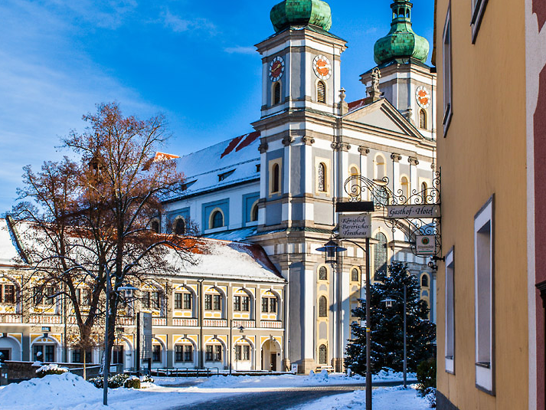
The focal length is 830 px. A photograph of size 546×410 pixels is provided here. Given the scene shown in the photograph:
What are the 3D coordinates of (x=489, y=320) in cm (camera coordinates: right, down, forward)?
(219, 117, 845)

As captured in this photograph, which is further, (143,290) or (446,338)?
(143,290)

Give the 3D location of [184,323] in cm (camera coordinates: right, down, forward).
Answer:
(-566, 757, 5382)

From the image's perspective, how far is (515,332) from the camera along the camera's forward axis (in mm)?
6634

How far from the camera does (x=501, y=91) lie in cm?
716

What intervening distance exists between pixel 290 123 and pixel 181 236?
21.1 meters

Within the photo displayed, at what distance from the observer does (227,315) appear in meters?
56.3

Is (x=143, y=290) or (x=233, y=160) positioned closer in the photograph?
(x=143, y=290)

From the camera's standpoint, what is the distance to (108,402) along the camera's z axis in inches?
982

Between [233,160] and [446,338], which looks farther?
[233,160]

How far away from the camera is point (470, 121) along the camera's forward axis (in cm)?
967

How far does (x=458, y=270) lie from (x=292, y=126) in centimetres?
4956

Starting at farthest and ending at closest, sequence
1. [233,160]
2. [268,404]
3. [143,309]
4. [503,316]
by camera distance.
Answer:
[233,160] → [143,309] → [268,404] → [503,316]

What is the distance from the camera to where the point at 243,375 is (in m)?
46.5

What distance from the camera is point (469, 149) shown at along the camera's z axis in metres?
9.90

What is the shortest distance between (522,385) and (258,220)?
2282 inches

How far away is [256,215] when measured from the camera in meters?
67.2

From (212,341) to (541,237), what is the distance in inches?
1994

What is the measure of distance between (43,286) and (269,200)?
2846 cm

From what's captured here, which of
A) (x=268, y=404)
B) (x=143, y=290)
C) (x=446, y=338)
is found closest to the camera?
(x=446, y=338)

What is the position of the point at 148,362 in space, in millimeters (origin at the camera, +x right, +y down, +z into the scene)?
(-7084, 9004, 47890)

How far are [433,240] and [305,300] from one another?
44.4 m

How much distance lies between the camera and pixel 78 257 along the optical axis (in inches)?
1839
